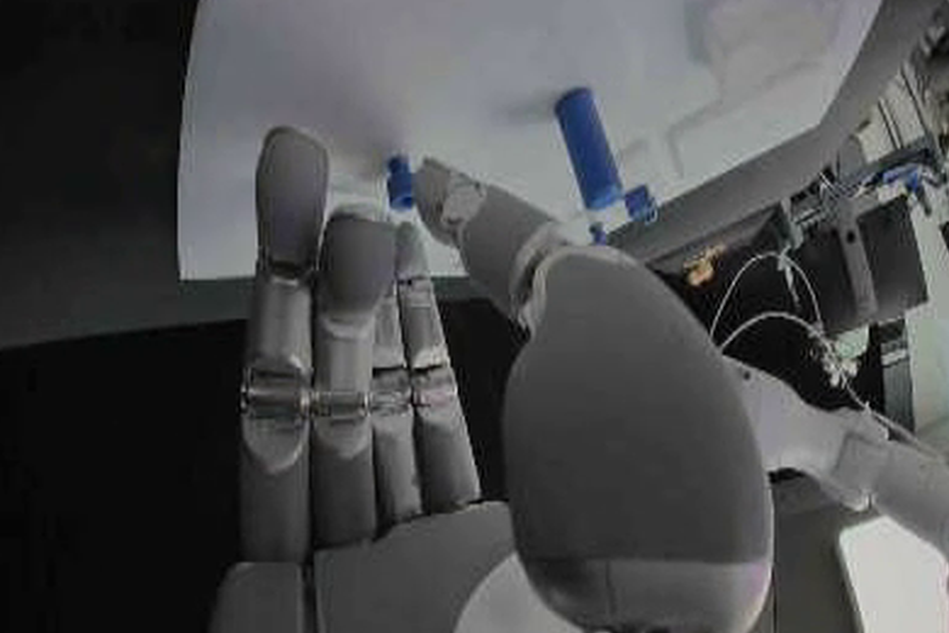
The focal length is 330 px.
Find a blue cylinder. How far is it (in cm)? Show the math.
Location: (597, 174)
Opposite edges: (570, 91), (606, 204)
Size in pixels = sqrt((606 - 570)**2 + (204 - 91)**2) = 119 px
True size ~ 4.0 cm
Depth = focal length * true size / size in pixels = 330 * 4.0 / 119 = 11.1 cm
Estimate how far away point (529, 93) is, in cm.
12.0
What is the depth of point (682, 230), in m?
0.499
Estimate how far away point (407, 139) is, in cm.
12.2
